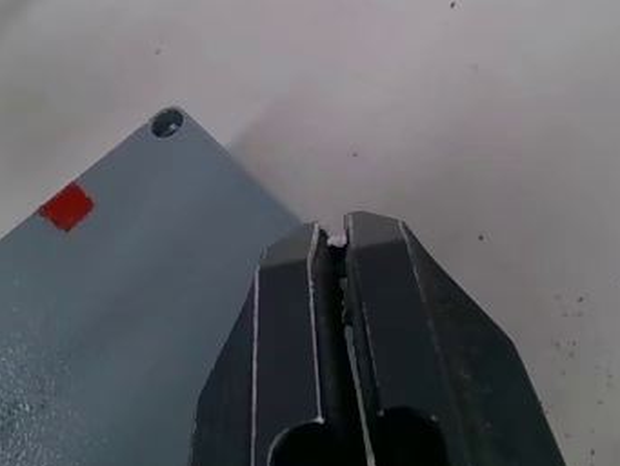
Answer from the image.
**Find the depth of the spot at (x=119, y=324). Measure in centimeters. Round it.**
Around 12 centimeters

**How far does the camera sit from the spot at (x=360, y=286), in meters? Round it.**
Around 0.08 meters

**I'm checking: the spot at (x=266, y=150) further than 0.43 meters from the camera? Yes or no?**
No

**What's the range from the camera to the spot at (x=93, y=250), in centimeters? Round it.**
Around 13 centimeters

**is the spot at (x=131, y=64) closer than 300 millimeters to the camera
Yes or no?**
Yes

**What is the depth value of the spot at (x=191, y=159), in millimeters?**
Around 137 millimeters

